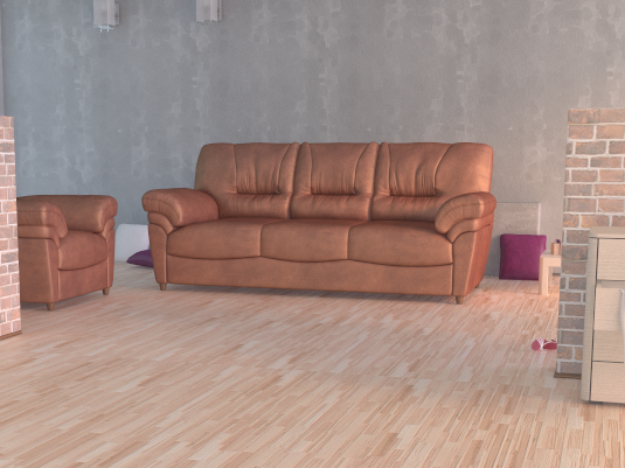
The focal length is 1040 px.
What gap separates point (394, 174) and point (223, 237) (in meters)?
1.25

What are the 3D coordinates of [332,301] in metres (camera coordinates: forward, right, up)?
(6.27, 0.12, -0.41)

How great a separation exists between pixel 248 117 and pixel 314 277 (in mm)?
2282

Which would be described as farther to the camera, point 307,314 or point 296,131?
point 296,131

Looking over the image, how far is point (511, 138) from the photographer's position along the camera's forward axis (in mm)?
7741

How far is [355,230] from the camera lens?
6.33 meters

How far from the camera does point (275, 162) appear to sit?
7190mm

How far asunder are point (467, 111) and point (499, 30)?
1.99 ft

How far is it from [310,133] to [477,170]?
69.0 inches

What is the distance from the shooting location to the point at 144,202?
6663mm

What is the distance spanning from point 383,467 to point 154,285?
14.0ft

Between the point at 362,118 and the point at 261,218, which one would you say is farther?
the point at 362,118

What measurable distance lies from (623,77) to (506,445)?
4939 millimetres

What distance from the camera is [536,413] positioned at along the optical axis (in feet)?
11.7

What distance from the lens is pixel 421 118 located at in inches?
311

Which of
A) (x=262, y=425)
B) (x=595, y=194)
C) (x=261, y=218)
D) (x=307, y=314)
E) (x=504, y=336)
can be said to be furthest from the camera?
(x=261, y=218)

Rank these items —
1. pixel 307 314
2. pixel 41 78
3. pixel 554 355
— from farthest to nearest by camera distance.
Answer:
pixel 41 78, pixel 307 314, pixel 554 355

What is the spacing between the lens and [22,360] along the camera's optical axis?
440cm

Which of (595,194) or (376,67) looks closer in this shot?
(595,194)

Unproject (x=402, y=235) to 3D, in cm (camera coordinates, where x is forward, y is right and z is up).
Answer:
(623, 53, -1)

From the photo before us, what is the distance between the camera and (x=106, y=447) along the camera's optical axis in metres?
3.08

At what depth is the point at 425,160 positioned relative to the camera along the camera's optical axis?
6.92 metres

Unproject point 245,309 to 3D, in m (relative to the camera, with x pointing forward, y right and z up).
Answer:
(5.91, -0.38, -0.43)
